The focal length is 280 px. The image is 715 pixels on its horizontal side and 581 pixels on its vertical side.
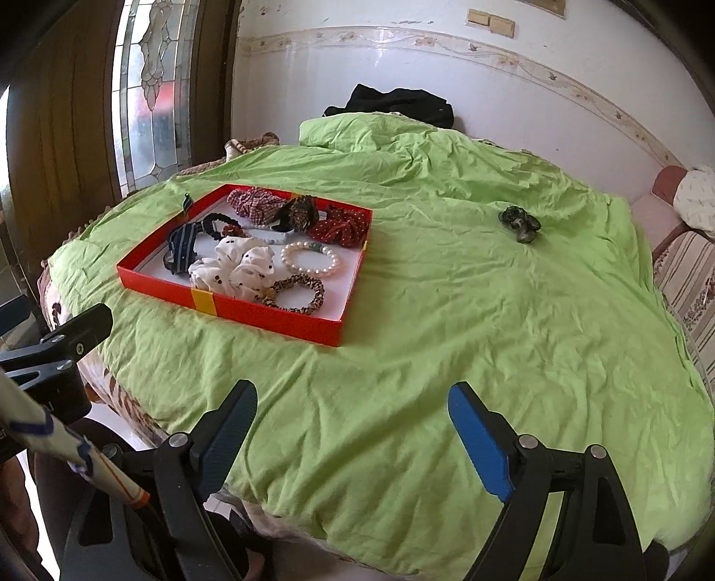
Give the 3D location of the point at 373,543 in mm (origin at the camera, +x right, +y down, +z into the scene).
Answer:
(13, 150, 126)

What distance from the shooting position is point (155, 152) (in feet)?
2.374

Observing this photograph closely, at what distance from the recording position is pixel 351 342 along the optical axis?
24.0cm

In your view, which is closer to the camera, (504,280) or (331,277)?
(331,277)

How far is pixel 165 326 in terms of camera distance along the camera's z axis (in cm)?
20.9

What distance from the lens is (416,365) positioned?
0.224 m

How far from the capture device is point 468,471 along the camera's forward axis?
16.1 centimetres

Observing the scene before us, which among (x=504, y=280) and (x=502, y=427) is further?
(x=504, y=280)

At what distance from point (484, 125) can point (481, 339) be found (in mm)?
881

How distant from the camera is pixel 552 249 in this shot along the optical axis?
50.8cm

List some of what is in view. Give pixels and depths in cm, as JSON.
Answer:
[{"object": "red box", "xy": [277, 320], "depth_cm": 22.2}, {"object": "green scrunchie", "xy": [521, 224], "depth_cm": 48.6}]

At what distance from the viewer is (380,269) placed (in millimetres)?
341

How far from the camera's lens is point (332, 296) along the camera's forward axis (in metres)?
0.278

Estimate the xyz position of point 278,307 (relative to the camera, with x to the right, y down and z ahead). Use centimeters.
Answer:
(-6.6, -0.1, 23.9)

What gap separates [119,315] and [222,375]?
148mm

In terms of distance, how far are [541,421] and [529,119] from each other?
987mm

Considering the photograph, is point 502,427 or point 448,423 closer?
point 502,427

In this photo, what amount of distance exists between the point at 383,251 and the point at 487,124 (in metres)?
0.787
